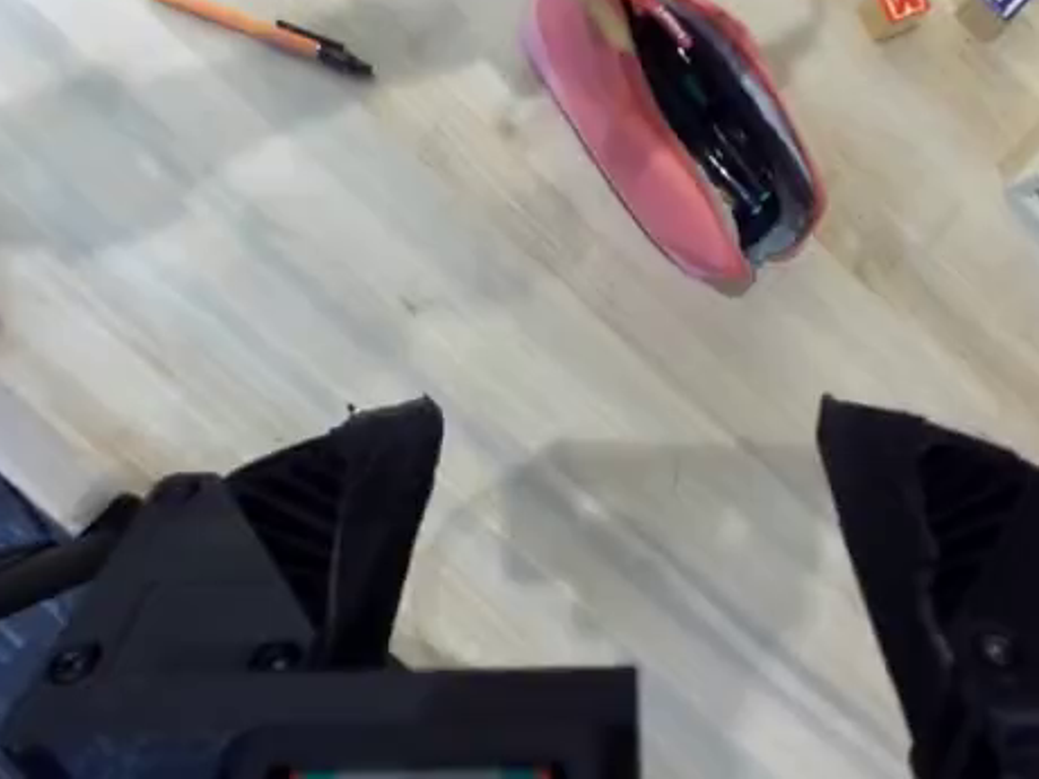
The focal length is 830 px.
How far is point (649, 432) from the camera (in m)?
0.54
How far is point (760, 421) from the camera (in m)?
0.54
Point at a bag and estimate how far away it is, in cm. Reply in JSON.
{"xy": [660, 156], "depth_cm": 47.4}
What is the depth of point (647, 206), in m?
0.50
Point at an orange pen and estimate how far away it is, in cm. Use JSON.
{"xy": [256, 28], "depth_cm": 51.5}
